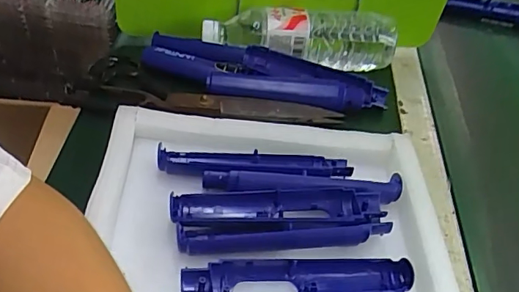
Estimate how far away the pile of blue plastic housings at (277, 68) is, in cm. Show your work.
Endpoints: (142, 56), (387, 92)
Real span: about 27.4 cm
Apparent span = sqrt((387 - 142)^2 + (92 - 56)^2) = 248 px
Focal length: about 490 px
Distance from the camera = focal length * real span / apparent span = 490 * 27.4 / 248 = 54.1 cm
